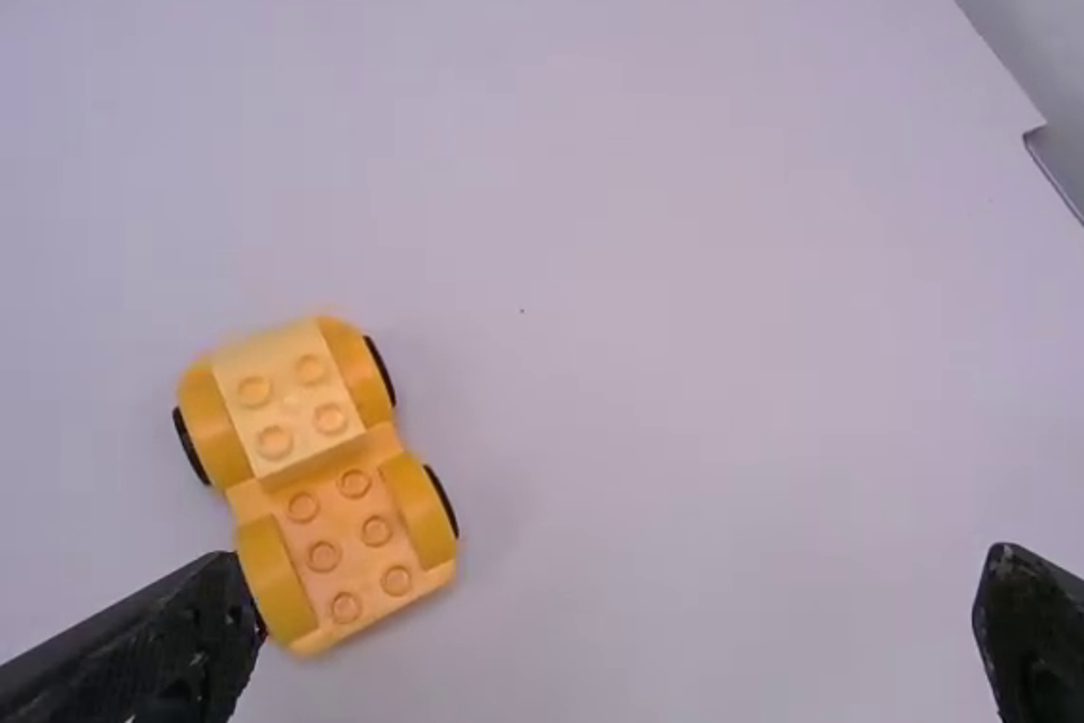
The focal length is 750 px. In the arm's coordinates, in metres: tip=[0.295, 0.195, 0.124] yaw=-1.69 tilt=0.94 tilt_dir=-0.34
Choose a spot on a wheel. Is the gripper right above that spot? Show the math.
Wheel: pixel (179, 424)
Where the gripper would land: (473, 645)
Gap right in the picture ≈ -0.092 m
Gap up in the picture ≈ 0.057 m
Picture right, in the arm's axes = (cos(yaw), sin(yaw)) = (cos(-1.69), sin(-1.69)) = (-0.119, -0.993)
Picture up, in the arm's axes = (-sin(yaw), cos(yaw)) = (0.993, -0.119)
Move = gap right × picture right + gap up × picture up = -0.092 × (-0.119, -0.993) + 0.057 × (0.993, -0.119) = (0.068, 0.085) m
New position = tip + move = (0.295, 0.195) + (0.068, 0.085) = (0.363, 0.280) m
Distance to move = √(0.068² + 0.085²) = 0.109 m
Lined up (within 0.02 m)? 0.109 ≥ 0.02, so no
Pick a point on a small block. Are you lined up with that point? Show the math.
Small block: pixel (393, 583)
Where the gripper would land: (473, 645)
Gap right in the picture ≈ -0.027 m
Gap up in the picture ≈ 0.016 m
Picture right, in the arm's axes = (cos(yaw), sin(yaw)) = (cos(-1.69), sin(-1.69)) = (-0.119, -0.993)
Picture up, in the arm's axes = (-sin(yaw), cos(yaw)) = (0.993, -0.119)
Move = gap right × picture right + gap up × picture up = -0.027 × (-0.119, -0.993) + 0.016 × (0.993, -0.119) = (0.019, 0.025) m
New position = tip + move = (0.295, 0.195) + (0.019, 0.025) = (0.314, 0.220) m
Distance to move = √(0.019² + 0.025²) = 0.031 m
Lined up (within 0.02 m)? 0.031 ≥ 0.02, so no
